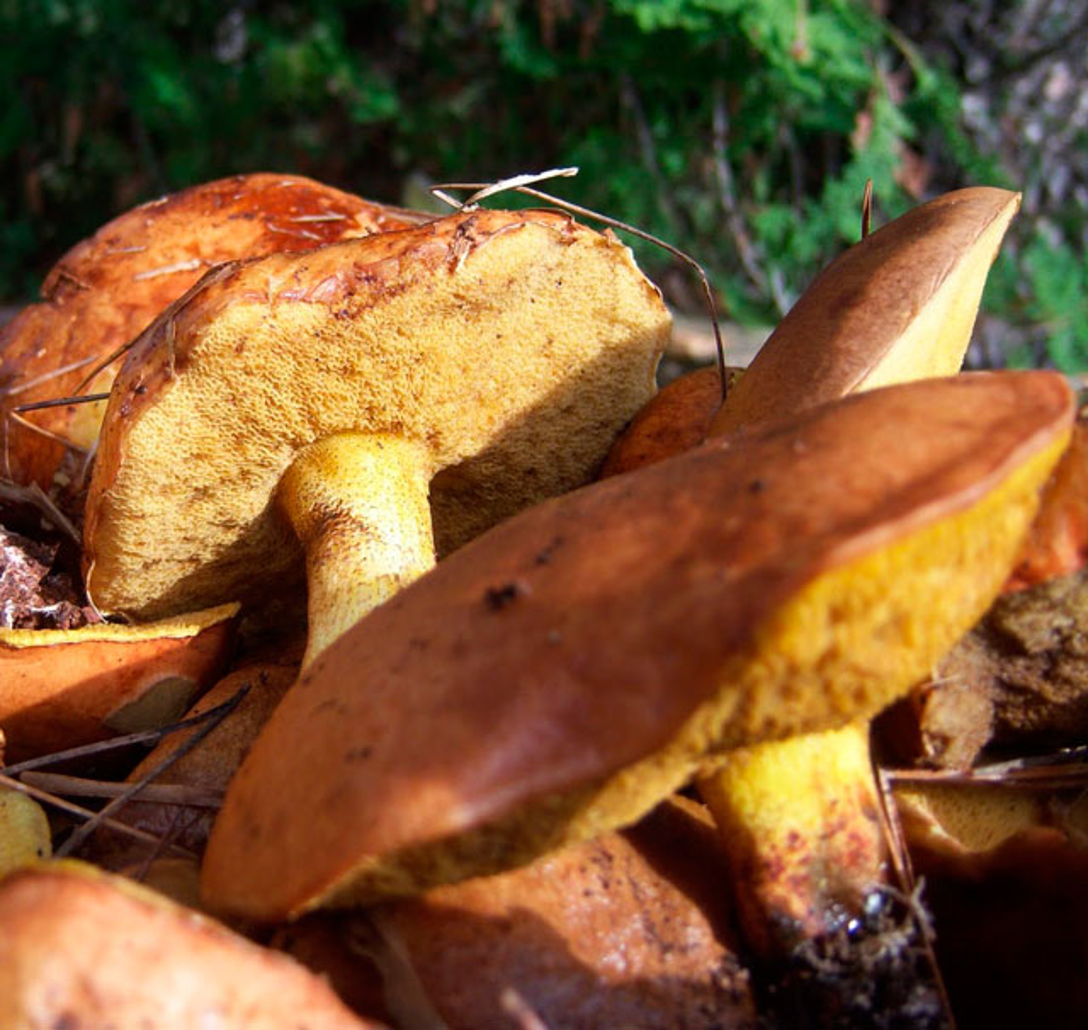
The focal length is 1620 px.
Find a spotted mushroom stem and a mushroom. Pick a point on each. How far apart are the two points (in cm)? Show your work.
Spotted mushroom stem: at (799, 833), depth ≈ 17.9 cm
Mushroom: at (638, 645), depth ≈ 15.4 cm
Offset in the image plane ≈ 3.0 cm
Depth offset = 17.9 - 15.4 = 2.5 cm
Total distance = sqrt(offset in the image plane^2 + depth offset^2) = sqrt(3.0^2 + 2.5^2) = 3.9 cm
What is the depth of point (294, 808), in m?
0.165
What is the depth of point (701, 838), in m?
0.190
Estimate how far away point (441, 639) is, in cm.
16.6
